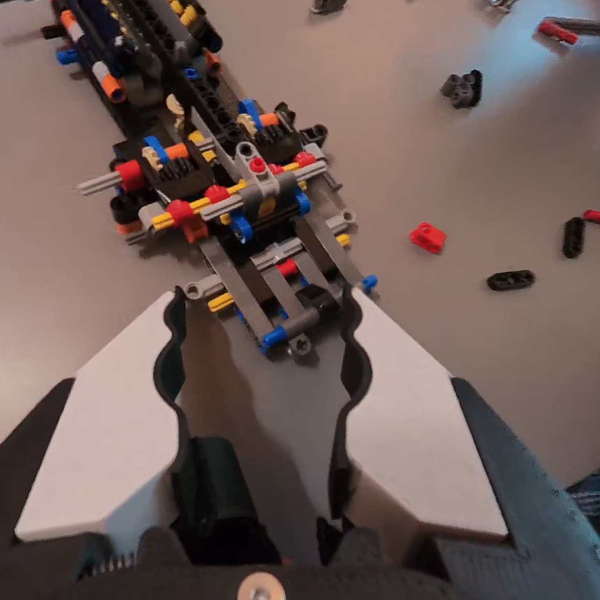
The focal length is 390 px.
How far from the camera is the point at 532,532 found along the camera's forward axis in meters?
0.06

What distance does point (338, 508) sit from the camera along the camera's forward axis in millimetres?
76

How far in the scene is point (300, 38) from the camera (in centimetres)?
22.6

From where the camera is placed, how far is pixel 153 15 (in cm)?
16.7

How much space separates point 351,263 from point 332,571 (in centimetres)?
13.4

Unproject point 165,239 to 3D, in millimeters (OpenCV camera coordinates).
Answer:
(-60, -25, 166)

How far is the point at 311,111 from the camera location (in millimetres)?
210

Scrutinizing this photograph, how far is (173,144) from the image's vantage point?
0.16m

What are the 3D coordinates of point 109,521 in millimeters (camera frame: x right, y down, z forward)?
(-31, 36, 56)

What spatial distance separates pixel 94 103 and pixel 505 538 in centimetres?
21.8

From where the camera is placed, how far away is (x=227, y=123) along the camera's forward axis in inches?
6.23

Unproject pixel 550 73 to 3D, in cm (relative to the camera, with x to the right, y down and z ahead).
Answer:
(14.9, -13.5, 26.4)

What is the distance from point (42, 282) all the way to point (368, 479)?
0.475 ft

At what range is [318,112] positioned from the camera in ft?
0.69

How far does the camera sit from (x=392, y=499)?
0.06 meters
